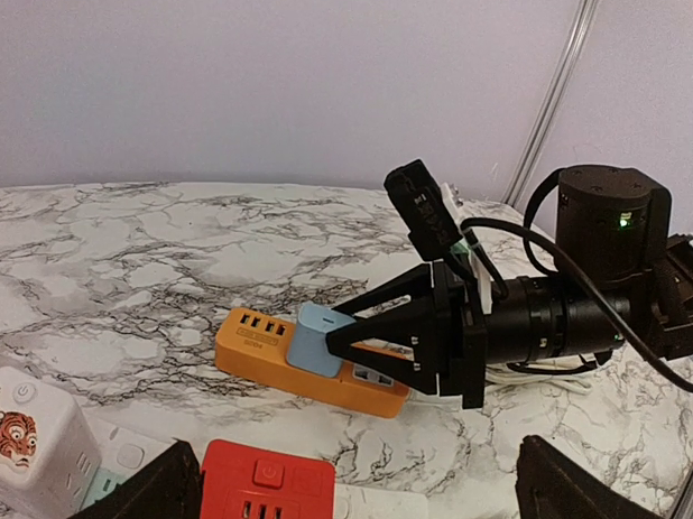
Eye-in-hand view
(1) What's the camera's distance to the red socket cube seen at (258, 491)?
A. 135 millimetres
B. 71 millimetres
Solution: A
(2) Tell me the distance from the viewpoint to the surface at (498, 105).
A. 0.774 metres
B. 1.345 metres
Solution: A
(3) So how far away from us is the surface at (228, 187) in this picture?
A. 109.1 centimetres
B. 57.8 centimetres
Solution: B
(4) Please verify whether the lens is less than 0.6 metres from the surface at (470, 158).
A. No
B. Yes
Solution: A
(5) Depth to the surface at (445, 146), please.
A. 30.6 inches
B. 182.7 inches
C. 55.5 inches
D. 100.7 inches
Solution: A
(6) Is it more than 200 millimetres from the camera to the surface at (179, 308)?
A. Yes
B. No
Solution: A
